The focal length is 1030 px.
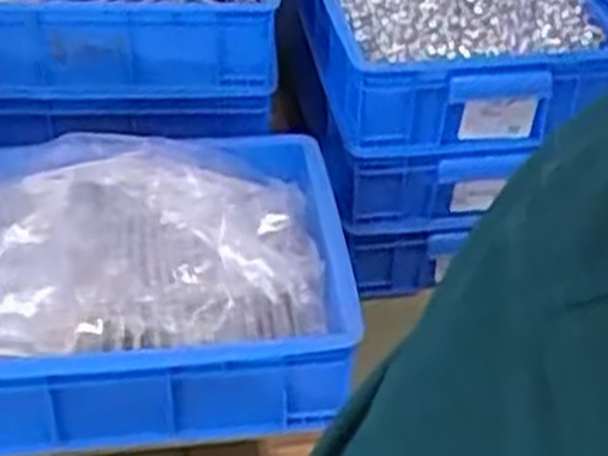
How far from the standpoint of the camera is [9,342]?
799 mm

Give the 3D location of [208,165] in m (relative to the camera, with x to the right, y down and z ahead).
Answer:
(-0.092, -0.060, 0.992)

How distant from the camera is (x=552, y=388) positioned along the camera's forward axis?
0.683 feet

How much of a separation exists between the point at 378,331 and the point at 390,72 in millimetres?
312

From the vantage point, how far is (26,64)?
105.6 centimetres

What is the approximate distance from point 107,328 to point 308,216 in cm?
23.6

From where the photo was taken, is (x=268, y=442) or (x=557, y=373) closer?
(x=557, y=373)

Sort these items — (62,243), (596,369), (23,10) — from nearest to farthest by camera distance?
1. (596,369)
2. (62,243)
3. (23,10)

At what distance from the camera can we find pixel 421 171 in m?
1.10

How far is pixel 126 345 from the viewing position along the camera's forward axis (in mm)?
826

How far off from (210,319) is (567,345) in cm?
64.9

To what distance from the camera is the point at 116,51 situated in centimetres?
105.8

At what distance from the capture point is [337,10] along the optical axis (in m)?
1.14

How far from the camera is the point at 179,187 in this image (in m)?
0.91

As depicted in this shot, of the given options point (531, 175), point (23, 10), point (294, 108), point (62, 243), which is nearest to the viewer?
point (531, 175)

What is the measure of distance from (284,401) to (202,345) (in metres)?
0.10

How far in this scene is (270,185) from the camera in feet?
3.30

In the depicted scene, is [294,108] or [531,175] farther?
[294,108]

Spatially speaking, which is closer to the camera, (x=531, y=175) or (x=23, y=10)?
(x=531, y=175)

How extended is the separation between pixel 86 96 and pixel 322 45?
30.8cm

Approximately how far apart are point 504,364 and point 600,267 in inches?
1.15

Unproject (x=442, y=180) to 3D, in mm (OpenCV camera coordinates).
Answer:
(149, -52, 1109)

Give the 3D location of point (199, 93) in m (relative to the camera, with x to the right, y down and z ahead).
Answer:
(-0.112, -0.144, 1.100)
